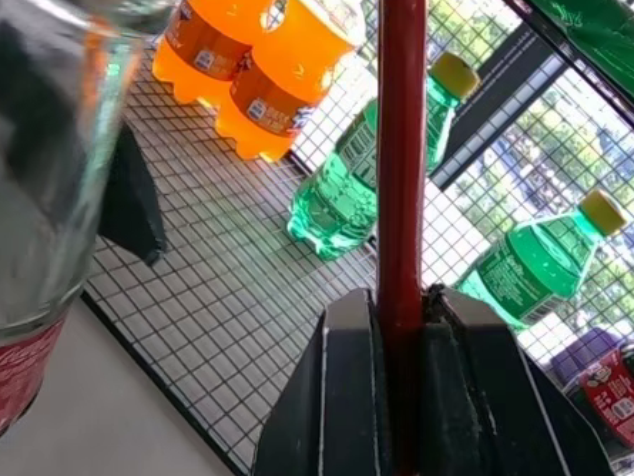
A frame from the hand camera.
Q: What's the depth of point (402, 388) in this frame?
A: 0.080 m
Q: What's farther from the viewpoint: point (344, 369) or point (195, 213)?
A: point (195, 213)
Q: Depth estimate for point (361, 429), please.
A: 0.062 m
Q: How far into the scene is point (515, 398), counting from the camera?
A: 0.064 m
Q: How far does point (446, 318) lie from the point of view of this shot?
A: 0.083 m
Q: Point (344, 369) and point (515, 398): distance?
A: 0.021 m
